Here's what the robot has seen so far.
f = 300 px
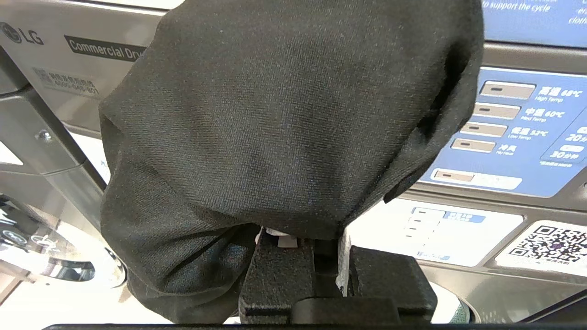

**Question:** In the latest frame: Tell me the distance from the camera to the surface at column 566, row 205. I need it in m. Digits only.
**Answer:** 0.240

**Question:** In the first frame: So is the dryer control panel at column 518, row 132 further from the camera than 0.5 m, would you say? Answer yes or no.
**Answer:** No

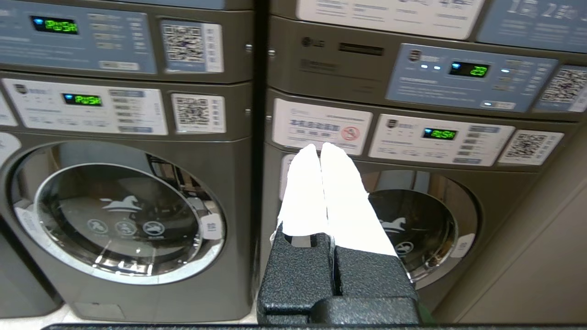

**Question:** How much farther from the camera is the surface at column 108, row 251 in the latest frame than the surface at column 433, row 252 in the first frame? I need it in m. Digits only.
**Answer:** 0.535

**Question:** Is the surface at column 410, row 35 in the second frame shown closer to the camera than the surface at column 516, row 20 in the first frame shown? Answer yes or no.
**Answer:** No

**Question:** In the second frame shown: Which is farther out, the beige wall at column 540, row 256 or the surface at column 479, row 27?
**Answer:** beige wall at column 540, row 256

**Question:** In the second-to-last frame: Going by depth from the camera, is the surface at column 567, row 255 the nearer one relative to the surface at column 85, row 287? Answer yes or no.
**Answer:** Yes

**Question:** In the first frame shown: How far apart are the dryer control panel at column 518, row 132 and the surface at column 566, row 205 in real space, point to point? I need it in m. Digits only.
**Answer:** 0.100

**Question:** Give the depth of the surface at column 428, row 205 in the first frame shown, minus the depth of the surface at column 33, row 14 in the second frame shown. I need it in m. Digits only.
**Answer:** -0.207

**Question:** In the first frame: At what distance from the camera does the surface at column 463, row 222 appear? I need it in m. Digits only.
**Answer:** 0.278

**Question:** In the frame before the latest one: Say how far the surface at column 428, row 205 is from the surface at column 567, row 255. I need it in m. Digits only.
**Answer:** 0.165

